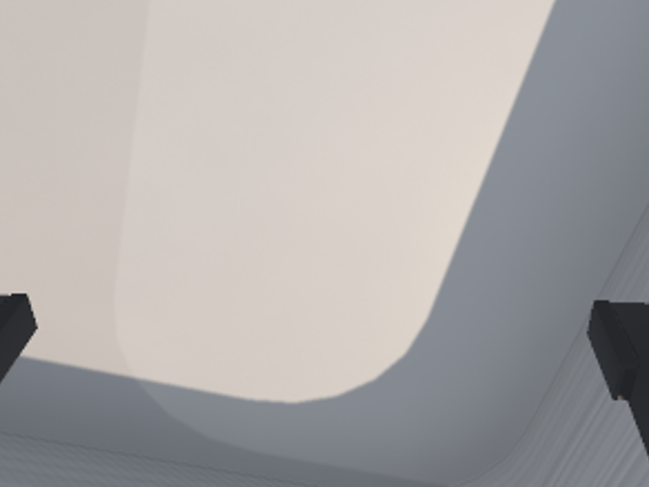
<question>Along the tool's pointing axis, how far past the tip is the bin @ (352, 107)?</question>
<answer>3.2 in.</answer>
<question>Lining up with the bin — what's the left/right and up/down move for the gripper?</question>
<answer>You'd go 0.1 in right and 0.1 in up.</answer>
